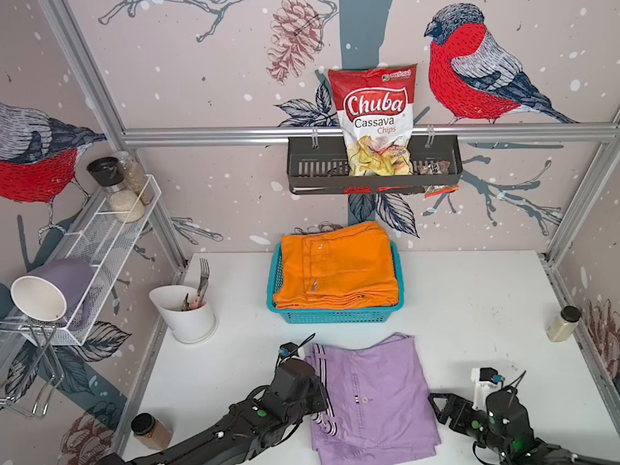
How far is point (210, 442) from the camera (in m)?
0.54
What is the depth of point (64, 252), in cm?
74.9
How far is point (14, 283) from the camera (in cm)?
61.1
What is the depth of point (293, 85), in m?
0.89
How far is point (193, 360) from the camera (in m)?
1.01
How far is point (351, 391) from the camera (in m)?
0.92
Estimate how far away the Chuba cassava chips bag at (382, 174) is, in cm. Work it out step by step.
True size ≈ 13.9 cm
Opposite edges: (351, 175), (412, 174)
Size in the image = √((412 - 351)² + (175 - 174)²) = 61 px
Focal length ≈ 390 px
Depth = focal length · true size / size in the image = 390 · 13.9 / 61 = 88.9 cm
